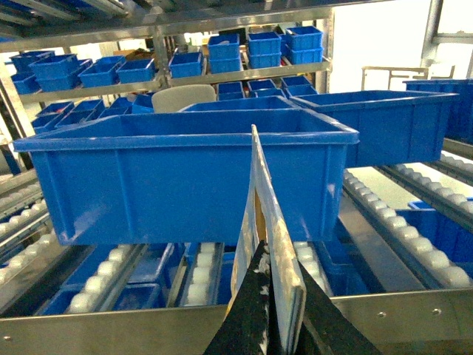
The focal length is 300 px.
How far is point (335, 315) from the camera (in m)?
0.07
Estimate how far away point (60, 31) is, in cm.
96.0
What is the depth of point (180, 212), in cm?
45.4
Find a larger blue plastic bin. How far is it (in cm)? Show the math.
Position in the image: (161, 157)
Endpoints: (41, 182), (342, 173)
Span in pixels = √((342 - 41)² + (182 - 173)²) = 301 px
True span ≈ 44.4 cm
Distance = focal length · true span / span in pixels = 300 · 44.4 / 301 = 44.3 cm
